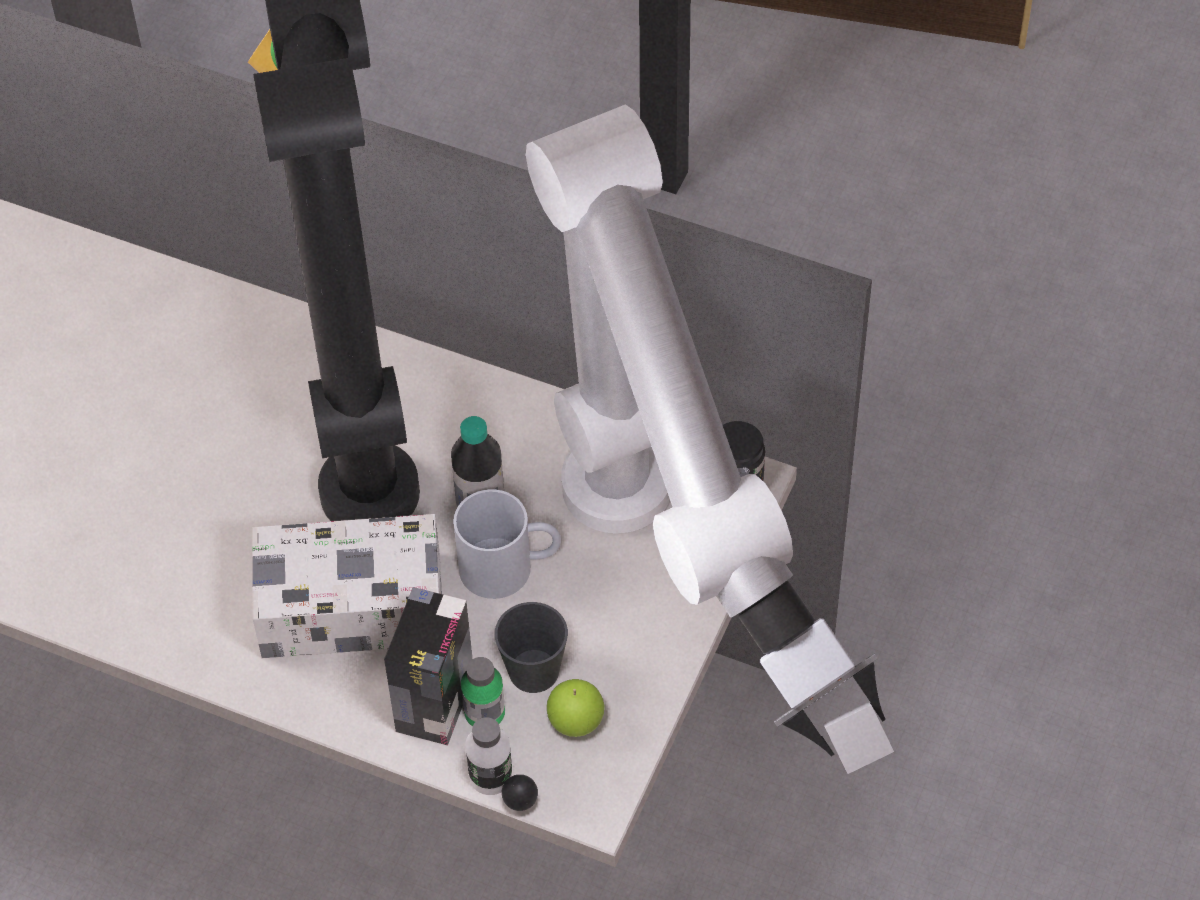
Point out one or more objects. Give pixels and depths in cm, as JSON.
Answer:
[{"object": "box", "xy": [428, 665], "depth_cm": 289.2}]

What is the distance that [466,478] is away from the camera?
3096 millimetres

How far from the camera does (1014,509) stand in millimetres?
4190

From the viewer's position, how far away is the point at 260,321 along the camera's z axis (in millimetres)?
3364

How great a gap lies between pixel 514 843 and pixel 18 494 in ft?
3.296

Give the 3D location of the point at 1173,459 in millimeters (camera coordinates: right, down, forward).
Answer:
(893, 15, 4238)

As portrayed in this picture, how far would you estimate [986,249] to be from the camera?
4.484 meters

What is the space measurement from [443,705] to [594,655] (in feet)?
0.707

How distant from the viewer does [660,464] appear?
9.003 feet

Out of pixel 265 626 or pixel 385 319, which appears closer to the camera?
pixel 265 626

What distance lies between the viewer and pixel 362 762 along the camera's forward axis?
9.897 ft

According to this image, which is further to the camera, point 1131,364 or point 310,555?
point 1131,364

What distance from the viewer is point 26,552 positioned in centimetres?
317.5

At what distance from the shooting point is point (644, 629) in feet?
10.175

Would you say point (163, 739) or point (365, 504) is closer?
point (365, 504)

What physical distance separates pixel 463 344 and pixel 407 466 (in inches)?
20.08

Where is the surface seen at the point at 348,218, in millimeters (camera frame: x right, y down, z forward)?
(-260, -239, 2814)

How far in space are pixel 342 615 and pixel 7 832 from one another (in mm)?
1104
